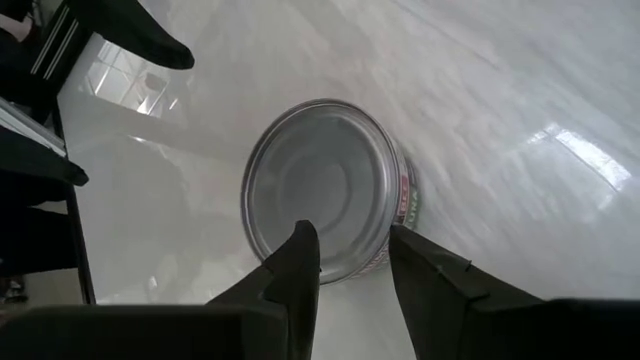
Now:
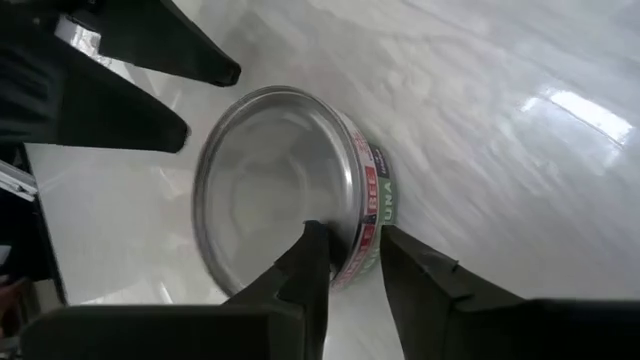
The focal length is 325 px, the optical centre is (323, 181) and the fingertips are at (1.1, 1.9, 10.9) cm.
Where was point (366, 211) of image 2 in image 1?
[398, 212]
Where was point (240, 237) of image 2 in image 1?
[280, 222]
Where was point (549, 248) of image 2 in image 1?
[541, 263]
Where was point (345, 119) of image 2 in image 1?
[390, 135]
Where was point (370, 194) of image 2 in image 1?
[402, 199]
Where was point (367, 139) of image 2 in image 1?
[403, 153]
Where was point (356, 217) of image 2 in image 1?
[390, 216]
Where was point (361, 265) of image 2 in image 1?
[384, 256]
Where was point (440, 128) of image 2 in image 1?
[465, 154]
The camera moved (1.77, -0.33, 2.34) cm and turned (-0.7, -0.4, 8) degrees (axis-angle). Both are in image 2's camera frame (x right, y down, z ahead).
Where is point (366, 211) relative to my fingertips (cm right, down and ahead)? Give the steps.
In image 1: (398, 212)
Lens distortion: small
With the camera's turn undone = (398, 212) rotated by (0.7, 0.4, -8) degrees = (404, 197)
Disparity in x = 404 - 366 = 38 px
Pixels from centre = 404 - 323 = 81 px
Depth = (focal length * move right - pixels from centre * move ahead) / disparity = (325 * 1.77 - 81 * 2.34) / 38 = (575.25 - 189.54) / 38 = 385.71 / 38 = 10.2 cm
Right of the camera = (x - centre x) * depth / focal length = (366 - 323) * 10.2 / 325 = 1.3 cm
Down from the camera = (y - centre y) * depth / focal length = (211 - 181) * 10.2 / 325 = 0.9 cm
From the fingertips = (right, down, depth) - fingertips = (1.3, 0.9, 10.2) - (1.1, 1.9, 10.9) = (0.2, -1.0, -0.7) cm
Would closing now pinch that exact spot? maybe
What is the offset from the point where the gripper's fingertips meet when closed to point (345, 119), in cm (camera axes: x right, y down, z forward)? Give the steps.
In image 1: (390, 135)
Lens distortion: small
With the camera's turn undone = (390, 135) rotated by (0.7, 0.4, -8) degrees = (385, 122)
Disparity in x = 385 - 345 = 40 px
Pixels from centre = 385 - 323 = 62 px
Depth = (focal length * move right - pixels from centre * move ahead) / disparity = (325 * 1.77 - 62 * 2.34) / 40 = (575.25 - 145.08) / 40 = 430.17 / 40 = 10.8 cm
Right of the camera = (x - centre x) * depth / focal length = (345 - 323) * 10.8 / 325 = 0.7 cm
Down from the camera = (y - centre y) * depth / focal length = (119 - 181) * 10.8 / 325 = -2.1 cm
From the fingertips = (right, down, depth) - fingertips = (0.7, -2.1, 10.8) - (1.1, 1.9, 10.9) = (-0.4, -4.0, -0.1) cm
Would closing now pinch that exact spot? no
